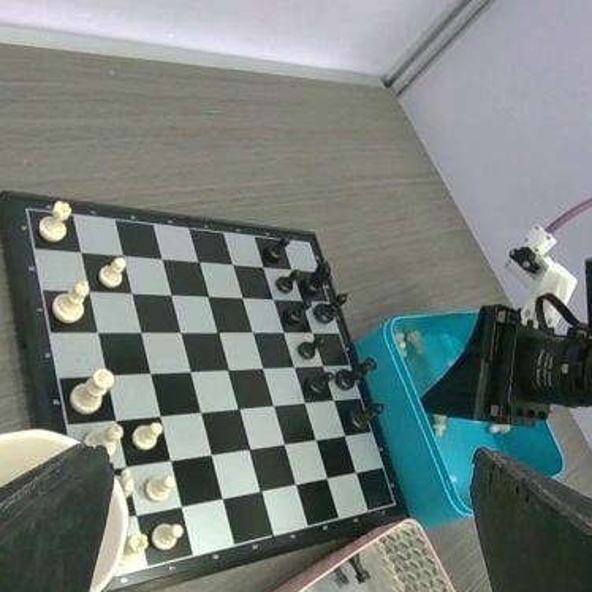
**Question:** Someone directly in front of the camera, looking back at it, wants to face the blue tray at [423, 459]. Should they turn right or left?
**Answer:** Left.

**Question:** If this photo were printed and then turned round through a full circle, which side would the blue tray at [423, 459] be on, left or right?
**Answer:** Right.

